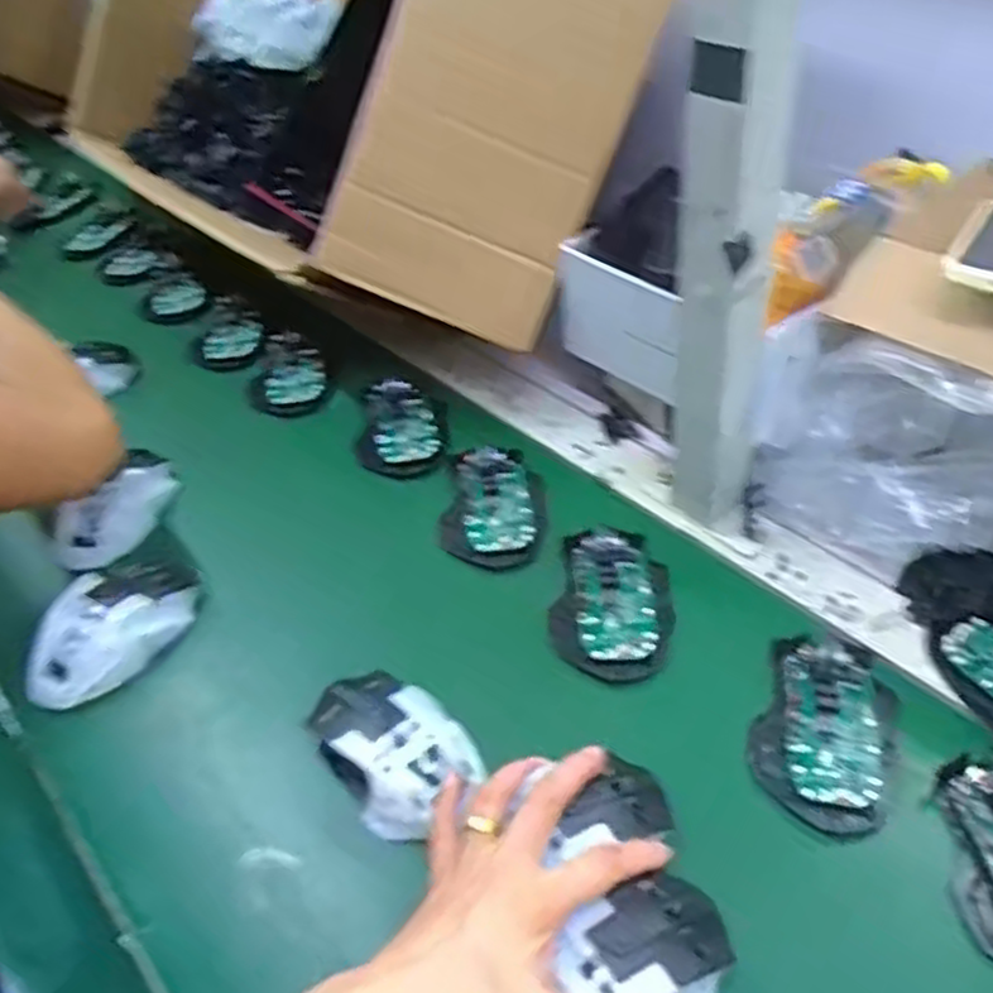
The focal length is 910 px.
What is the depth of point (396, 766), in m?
0.473
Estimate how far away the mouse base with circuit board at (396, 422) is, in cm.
71.0
